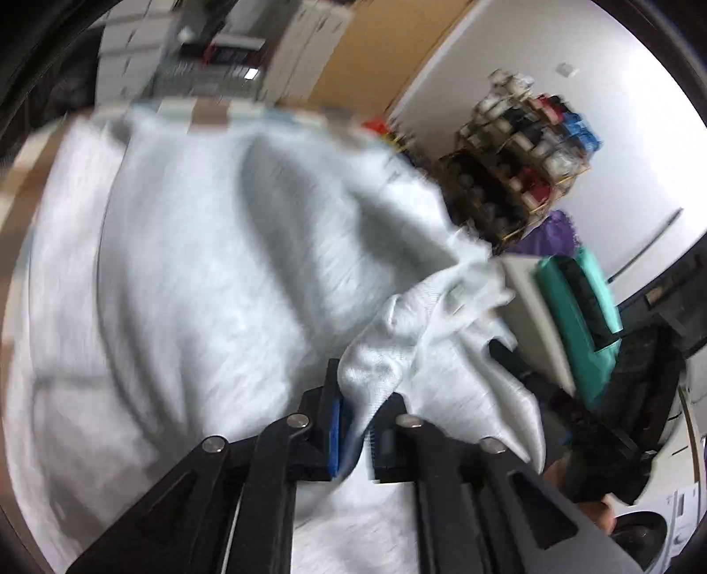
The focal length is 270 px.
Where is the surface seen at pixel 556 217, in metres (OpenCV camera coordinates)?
(0.928, -0.390, 0.953)

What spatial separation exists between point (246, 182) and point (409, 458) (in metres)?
0.182

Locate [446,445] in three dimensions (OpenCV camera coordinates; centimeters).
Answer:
(2.5, 3.9, 6.4)

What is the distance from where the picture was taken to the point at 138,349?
0.296 ft

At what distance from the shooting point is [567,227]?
0.891 meters

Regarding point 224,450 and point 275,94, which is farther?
point 275,94

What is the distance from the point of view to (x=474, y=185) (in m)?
1.235

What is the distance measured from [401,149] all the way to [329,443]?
1.682 metres

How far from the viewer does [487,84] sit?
1.179 meters

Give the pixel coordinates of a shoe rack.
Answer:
(517, 164)

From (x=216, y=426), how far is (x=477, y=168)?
1551 mm

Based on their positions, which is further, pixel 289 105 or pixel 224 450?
pixel 289 105

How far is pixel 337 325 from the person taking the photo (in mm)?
128

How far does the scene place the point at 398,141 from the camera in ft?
4.828

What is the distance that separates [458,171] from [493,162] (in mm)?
235

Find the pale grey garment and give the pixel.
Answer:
(185, 274)

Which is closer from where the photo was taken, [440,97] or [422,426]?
[422,426]

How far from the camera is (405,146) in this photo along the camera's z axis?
147.9 centimetres

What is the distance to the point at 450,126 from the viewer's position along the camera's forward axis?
148.5cm
